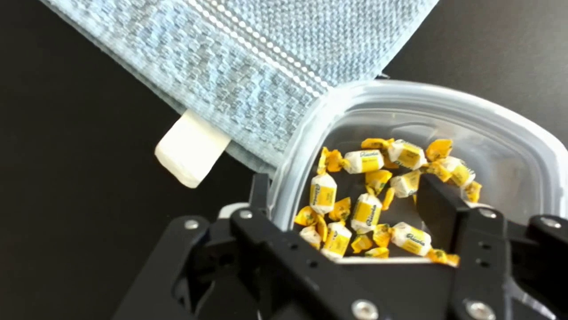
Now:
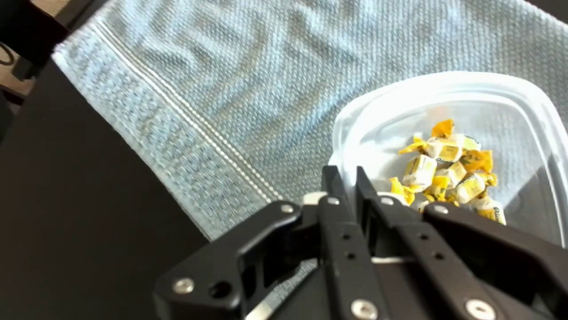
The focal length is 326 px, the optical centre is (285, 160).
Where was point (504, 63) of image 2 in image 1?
out of view
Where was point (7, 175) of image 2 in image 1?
out of view
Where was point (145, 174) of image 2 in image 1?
out of view
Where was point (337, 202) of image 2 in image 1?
on the gripper
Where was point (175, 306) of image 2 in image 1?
on the gripper
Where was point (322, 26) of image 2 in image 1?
out of view
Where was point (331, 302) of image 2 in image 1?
on the gripper
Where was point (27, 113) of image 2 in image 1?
out of view
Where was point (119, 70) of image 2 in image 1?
out of view
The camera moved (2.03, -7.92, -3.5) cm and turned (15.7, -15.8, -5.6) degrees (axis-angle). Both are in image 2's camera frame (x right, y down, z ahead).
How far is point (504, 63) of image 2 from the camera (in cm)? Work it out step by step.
In image 1: out of view, so can't triangulate
Depth ~ 27.1 cm
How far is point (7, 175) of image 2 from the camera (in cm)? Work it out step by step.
In image 1: out of view, so can't triangulate
Depth ~ 32.8 cm
